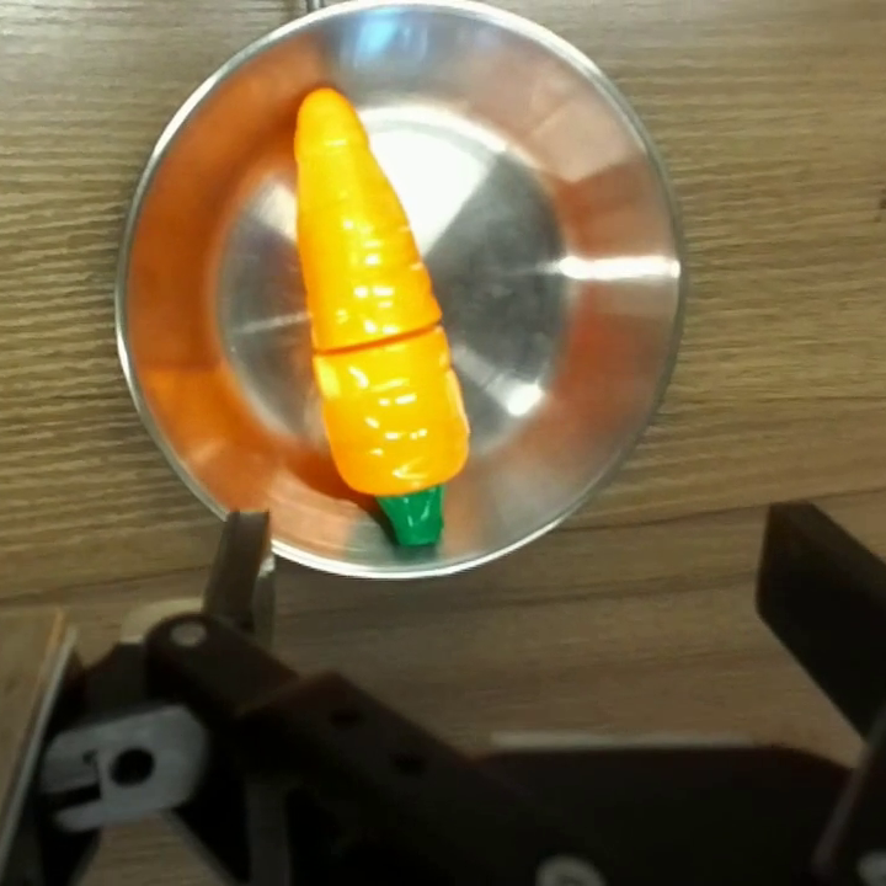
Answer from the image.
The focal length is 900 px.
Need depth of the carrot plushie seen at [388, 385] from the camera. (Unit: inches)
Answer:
Somewhere near 8.3 inches.
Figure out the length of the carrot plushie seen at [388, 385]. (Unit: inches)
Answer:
Maybe 4.5 inches.
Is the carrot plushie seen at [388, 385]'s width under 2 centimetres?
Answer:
Nope.
